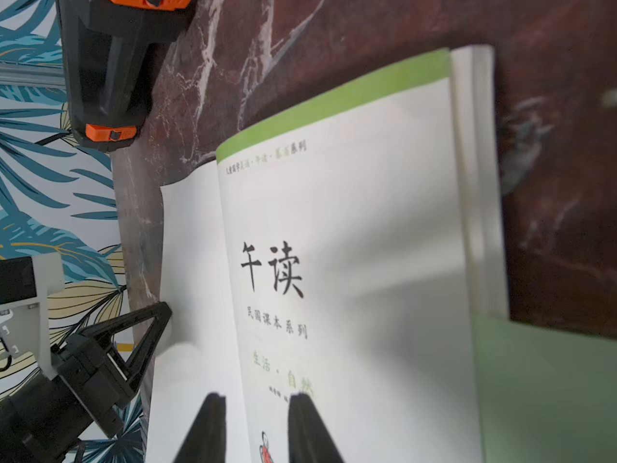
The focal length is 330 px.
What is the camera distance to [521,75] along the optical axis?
0.282ft

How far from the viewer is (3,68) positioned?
0.578 metres

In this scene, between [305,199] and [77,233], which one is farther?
[77,233]

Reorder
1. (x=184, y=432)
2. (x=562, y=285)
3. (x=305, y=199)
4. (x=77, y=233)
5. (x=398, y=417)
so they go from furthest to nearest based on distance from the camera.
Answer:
(x=77, y=233) → (x=184, y=432) → (x=305, y=199) → (x=398, y=417) → (x=562, y=285)

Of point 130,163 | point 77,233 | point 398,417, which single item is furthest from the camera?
point 77,233

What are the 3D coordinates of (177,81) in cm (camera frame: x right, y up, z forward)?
(-11.4, 12.2, 26.6)

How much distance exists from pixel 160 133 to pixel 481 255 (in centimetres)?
32.7

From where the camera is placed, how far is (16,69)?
593 mm

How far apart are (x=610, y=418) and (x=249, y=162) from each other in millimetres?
144

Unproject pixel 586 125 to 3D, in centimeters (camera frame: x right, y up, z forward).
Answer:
(5.7, 2.1, 7.9)

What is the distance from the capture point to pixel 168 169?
318mm

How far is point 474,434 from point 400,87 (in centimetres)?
9.3

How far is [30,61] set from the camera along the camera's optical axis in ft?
1.956

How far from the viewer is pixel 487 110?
91 millimetres

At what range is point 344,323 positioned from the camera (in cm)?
12.8

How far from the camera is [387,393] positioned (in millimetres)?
117

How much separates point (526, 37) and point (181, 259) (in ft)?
0.898

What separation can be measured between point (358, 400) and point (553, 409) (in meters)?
0.059

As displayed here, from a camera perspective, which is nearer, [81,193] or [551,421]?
[551,421]

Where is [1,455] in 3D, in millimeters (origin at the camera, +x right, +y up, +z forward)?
(-208, -143, 193)

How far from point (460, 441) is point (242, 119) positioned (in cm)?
16.8

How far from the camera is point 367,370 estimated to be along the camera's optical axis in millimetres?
123

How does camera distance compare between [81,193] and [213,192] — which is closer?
[213,192]
